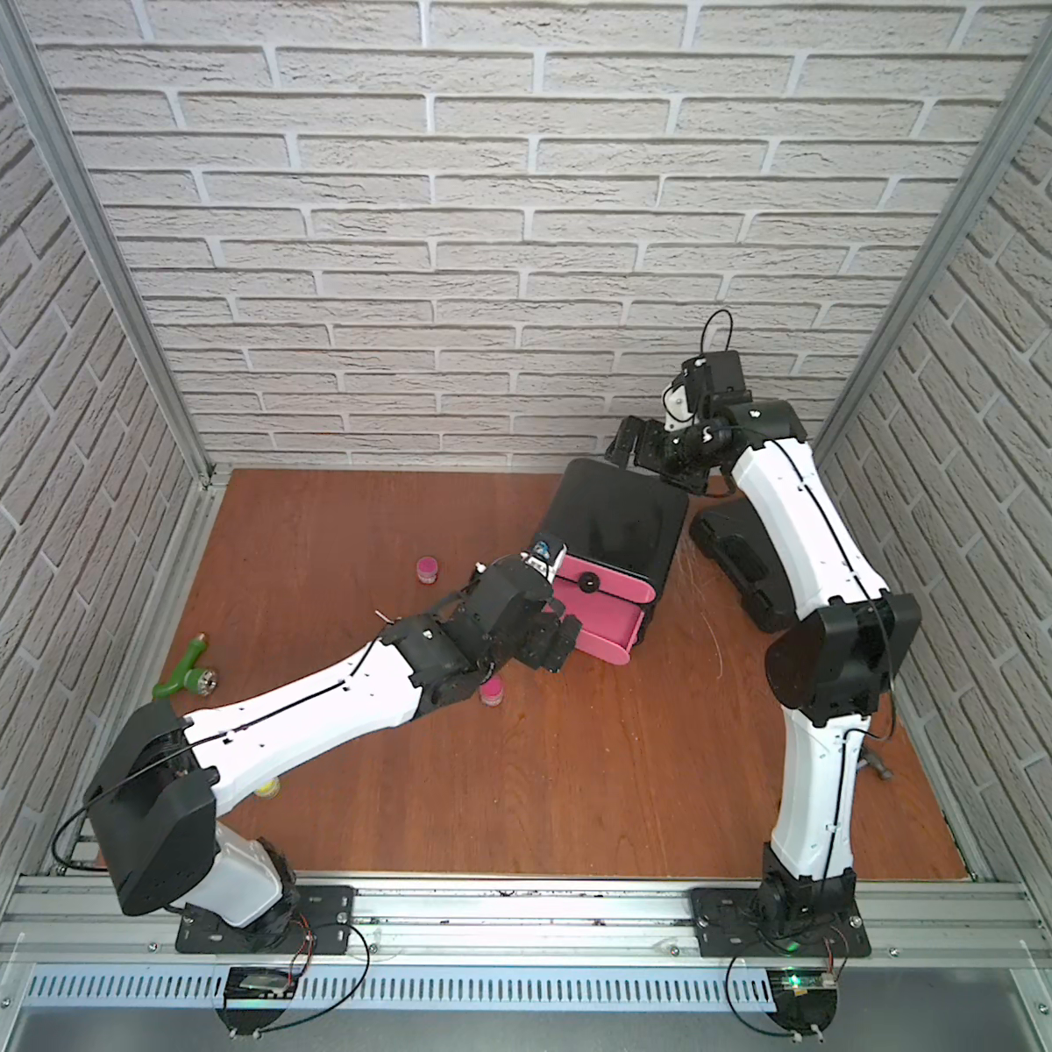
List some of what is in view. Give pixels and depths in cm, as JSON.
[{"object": "green flashlight", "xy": [188, 677], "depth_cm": 92.4}]
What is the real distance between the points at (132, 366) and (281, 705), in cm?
79.2
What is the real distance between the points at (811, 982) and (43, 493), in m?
1.087
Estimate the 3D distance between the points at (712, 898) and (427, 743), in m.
0.404
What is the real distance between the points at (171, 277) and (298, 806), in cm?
79.7
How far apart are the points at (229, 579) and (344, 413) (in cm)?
36.3
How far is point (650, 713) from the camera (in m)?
0.924
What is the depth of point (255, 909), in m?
0.622
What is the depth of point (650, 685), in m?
0.957
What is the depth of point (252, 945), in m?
0.664
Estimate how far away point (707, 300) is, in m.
0.997
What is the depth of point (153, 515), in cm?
109.8
